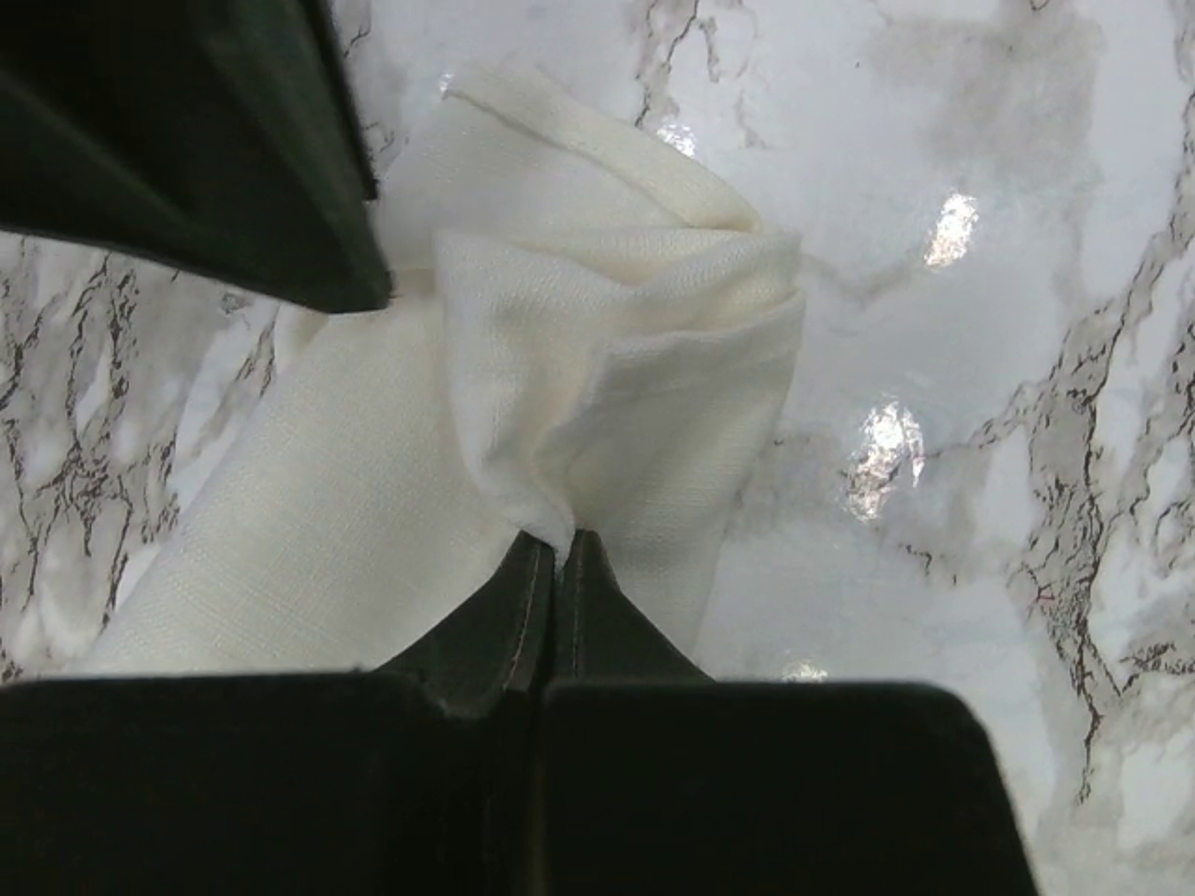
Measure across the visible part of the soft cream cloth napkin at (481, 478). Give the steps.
True size ≈ 10.2 cm
Opposite edges: (296, 361), (700, 618)
Apparent size = √((700 − 296)² + (618 − 361)²) = 479 px
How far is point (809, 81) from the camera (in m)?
0.168
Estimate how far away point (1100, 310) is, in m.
0.160
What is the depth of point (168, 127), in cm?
8.6
